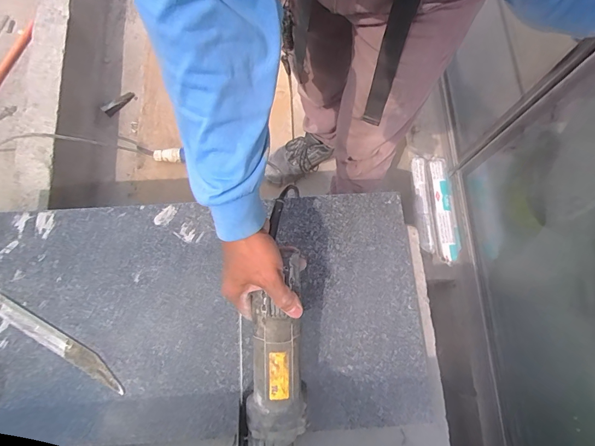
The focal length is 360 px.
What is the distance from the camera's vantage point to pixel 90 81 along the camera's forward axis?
1.248m

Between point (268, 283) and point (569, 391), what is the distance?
731 millimetres

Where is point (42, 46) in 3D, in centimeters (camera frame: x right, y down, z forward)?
(-79.5, -55.3, 113.5)

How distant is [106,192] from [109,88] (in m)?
0.408

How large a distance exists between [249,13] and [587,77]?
519 mm

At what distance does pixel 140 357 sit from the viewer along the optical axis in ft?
1.654

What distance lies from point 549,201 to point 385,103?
376 mm

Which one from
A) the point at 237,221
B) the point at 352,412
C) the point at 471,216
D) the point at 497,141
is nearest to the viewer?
the point at 237,221

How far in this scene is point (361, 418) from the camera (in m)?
0.485

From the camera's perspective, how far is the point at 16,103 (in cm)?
133.9

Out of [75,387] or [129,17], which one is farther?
[129,17]

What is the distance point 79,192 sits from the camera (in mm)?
1126

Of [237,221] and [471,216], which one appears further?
[471,216]

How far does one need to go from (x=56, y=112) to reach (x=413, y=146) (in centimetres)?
106.8

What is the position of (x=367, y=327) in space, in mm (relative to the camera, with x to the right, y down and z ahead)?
(101, 149, 512)

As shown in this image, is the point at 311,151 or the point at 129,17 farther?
the point at 129,17

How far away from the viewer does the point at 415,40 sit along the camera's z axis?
1.599ft

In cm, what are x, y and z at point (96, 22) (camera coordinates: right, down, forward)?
(-72.7, -72.6, 131.2)

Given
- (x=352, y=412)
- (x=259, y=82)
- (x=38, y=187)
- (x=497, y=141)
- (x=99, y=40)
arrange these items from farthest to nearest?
(x=99, y=40) > (x=38, y=187) > (x=497, y=141) > (x=352, y=412) > (x=259, y=82)

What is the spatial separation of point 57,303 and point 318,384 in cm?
39.1

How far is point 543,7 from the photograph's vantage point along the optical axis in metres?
0.215

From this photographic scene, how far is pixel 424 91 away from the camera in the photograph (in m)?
0.572

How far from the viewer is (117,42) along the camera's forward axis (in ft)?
4.595
